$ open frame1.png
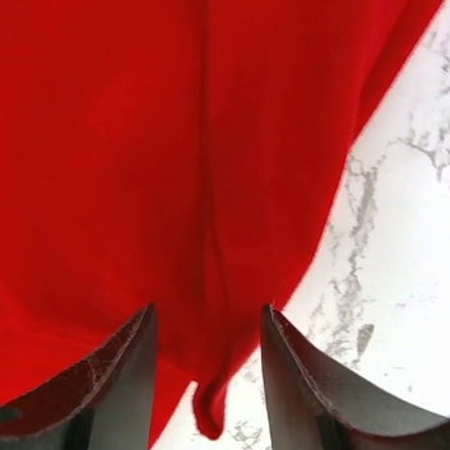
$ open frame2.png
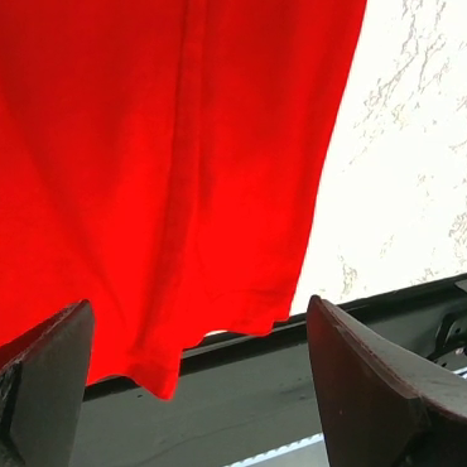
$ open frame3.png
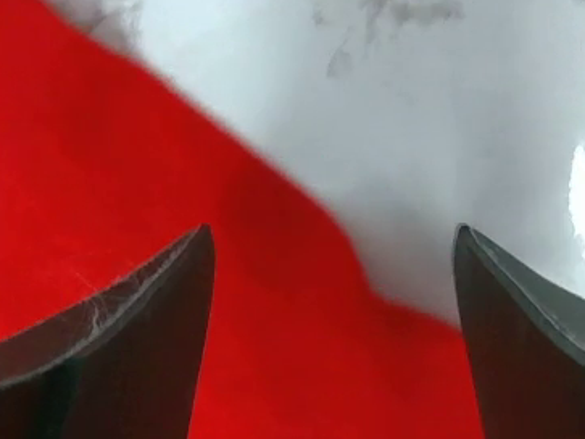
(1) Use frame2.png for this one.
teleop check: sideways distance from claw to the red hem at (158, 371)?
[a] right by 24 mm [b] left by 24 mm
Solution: b
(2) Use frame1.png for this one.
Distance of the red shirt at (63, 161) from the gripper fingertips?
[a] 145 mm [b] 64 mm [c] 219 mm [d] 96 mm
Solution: b
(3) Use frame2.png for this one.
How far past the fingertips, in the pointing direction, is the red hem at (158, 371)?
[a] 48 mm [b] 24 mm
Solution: a
